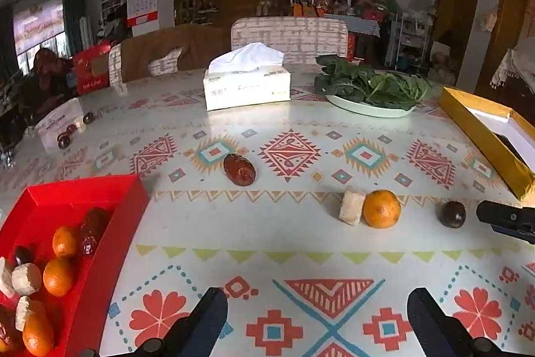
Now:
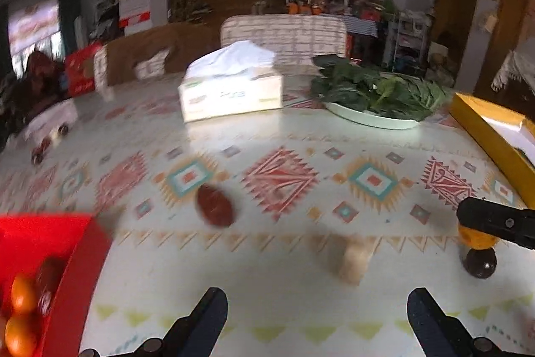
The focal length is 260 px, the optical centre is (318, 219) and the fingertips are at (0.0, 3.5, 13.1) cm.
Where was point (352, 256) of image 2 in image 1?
[347, 206]
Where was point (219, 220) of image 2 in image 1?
[242, 181]
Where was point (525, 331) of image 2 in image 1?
[496, 274]
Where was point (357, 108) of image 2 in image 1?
[354, 100]
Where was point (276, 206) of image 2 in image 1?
[287, 172]
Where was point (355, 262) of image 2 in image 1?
[349, 210]
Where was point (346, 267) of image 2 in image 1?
[342, 213]
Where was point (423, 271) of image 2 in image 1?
[404, 219]
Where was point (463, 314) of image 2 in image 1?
[437, 252]
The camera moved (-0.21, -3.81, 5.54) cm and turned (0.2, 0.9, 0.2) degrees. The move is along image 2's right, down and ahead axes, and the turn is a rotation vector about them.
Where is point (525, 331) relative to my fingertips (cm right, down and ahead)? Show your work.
In image 1: (496, 274)
Lens distortion: too large to triangulate
Estimated depth ≈ 14.6 cm
Right of the camera ≈ 16.8 cm
Down from the camera ≈ 9.1 cm
From the fingertips = (right, down, depth) - fingertips = (16.8, 9.1, 14.6) - (0.0, 3.5, 13.1) = (16.8, 5.6, 1.5) cm
Between the fingers? no
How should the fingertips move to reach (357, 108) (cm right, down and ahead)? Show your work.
In image 1: (354, 100)
Lens distortion: small
Corrected for the turn = (354, 100) rotated by (-0.2, -0.9, -0.2) degrees = (349, 101)
Shift in x = 349 - 357 = -8 px, too small to triangulate
Estimated depth ≈ 32.1 cm
Right of the camera ≈ 5.3 cm
Down from the camera ≈ -14.7 cm
From the fingertips = (right, down, depth) - fingertips = (5.3, -14.7, 32.1) - (0.0, 3.5, 13.1) = (5.3, -18.2, 19.0) cm
Between the fingers? no
